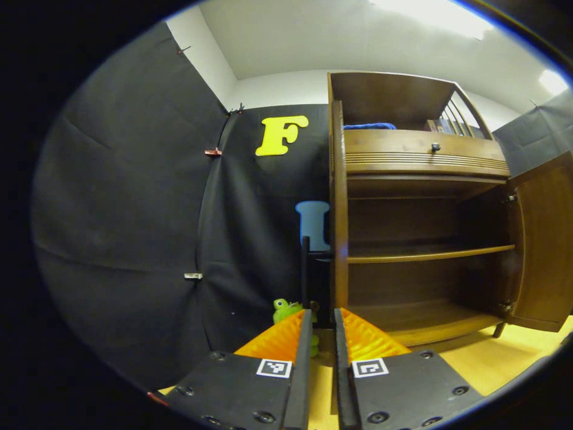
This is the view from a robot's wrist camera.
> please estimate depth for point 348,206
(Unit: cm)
76.8 centimetres.
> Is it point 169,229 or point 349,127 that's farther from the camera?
Point 169,229.
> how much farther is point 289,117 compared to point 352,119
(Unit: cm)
19.9 centimetres.
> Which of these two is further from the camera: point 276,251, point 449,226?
Point 276,251.
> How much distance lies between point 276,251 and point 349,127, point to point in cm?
68.6 centimetres.
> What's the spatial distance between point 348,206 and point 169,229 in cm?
75.2 centimetres.
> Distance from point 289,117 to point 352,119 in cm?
40.3 centimetres.
